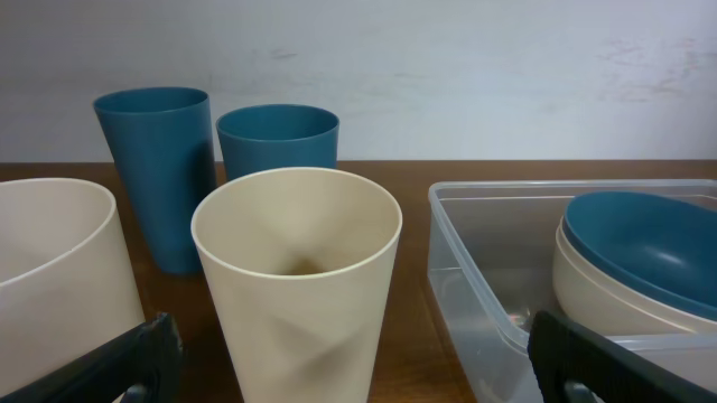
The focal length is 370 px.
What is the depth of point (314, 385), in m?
0.166
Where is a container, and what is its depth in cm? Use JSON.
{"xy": [496, 217], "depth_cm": 35.8}
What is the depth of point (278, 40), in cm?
54.5
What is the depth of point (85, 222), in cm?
21.7
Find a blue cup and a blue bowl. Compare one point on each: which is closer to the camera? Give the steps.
Blue cup: pixel (155, 119), depth ≈ 27.9 cm
Blue bowl: pixel (641, 234), depth ≈ 36.1 cm
Compare the depths: 27.9 < 36.1
Closer: blue cup
